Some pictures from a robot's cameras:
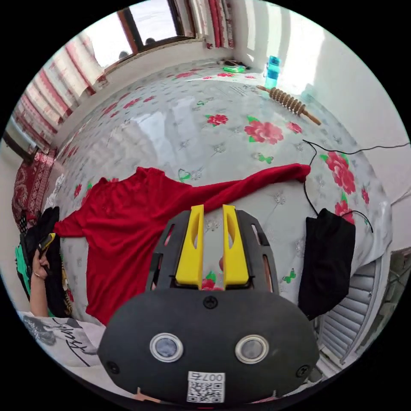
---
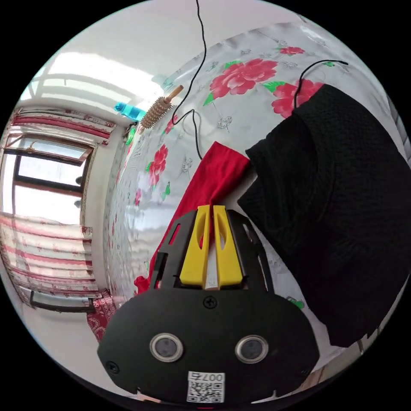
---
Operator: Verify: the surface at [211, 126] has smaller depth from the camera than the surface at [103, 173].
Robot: yes
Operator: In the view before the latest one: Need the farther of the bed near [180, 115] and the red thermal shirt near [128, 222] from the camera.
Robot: the bed
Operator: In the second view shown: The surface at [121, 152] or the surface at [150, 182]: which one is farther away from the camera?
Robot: the surface at [121, 152]
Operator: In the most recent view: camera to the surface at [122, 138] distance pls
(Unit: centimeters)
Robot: 150.9 cm
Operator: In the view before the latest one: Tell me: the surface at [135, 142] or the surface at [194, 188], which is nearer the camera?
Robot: the surface at [194, 188]
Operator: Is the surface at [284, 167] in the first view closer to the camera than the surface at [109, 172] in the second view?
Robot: yes
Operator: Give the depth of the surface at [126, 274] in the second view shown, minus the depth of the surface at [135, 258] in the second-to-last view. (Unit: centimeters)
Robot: 40.2 cm
